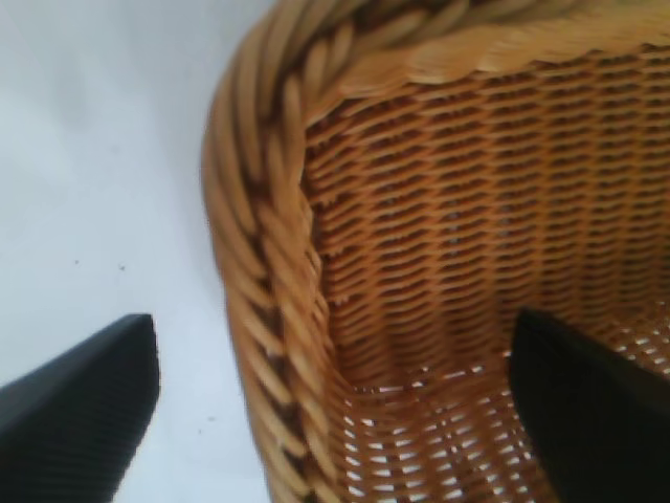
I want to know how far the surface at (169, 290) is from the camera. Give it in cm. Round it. 19 cm
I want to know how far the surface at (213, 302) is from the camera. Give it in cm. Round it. 19 cm
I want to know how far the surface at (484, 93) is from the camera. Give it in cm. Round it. 18 cm
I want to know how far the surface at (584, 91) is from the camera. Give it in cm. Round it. 19 cm
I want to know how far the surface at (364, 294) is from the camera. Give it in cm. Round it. 20 cm
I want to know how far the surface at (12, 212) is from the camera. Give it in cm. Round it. 16 cm
